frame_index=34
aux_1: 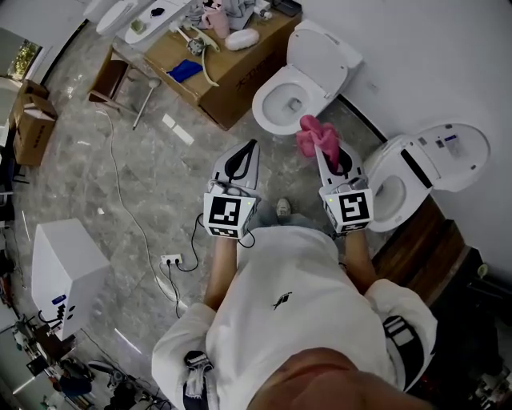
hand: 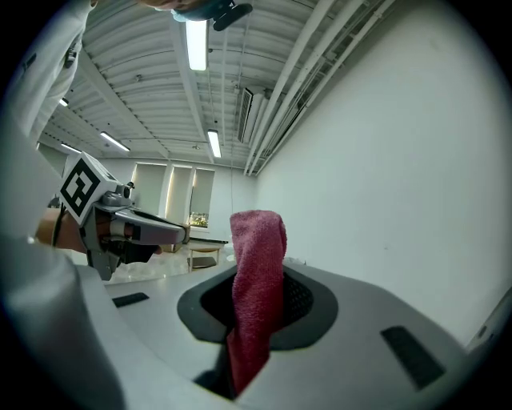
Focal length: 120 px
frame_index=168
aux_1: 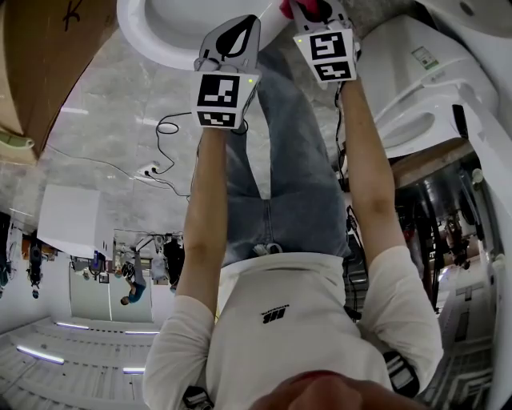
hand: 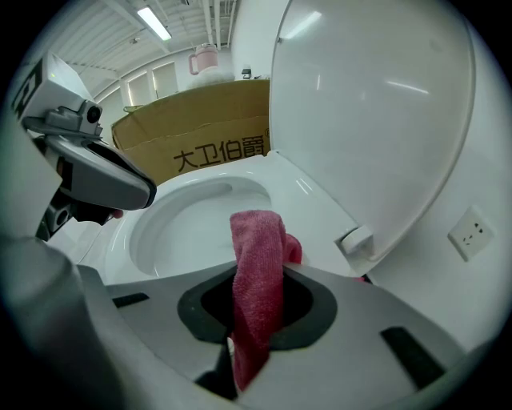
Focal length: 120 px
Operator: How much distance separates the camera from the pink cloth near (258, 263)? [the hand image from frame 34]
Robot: The image puts the pink cloth near (258, 263) at a depth of 7 centimetres.
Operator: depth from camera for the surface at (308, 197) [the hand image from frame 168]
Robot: In camera coordinates, the surface at (308, 197) has a depth of 17 centimetres.
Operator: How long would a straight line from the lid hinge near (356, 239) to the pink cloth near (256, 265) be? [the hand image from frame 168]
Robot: The distance from the lid hinge near (356, 239) to the pink cloth near (256, 265) is 11 centimetres.
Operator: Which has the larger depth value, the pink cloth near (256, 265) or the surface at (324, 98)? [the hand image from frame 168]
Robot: Of the pair the pink cloth near (256, 265) and the surface at (324, 98), the one farther out is the surface at (324, 98).
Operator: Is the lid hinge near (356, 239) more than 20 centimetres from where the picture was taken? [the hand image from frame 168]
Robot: No
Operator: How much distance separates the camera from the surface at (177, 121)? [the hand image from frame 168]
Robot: From the lens, the surface at (177, 121) is about 31 centimetres away.
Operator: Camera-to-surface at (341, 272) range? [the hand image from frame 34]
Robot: The camera is separated from the surface at (341, 272) by 69 centimetres.
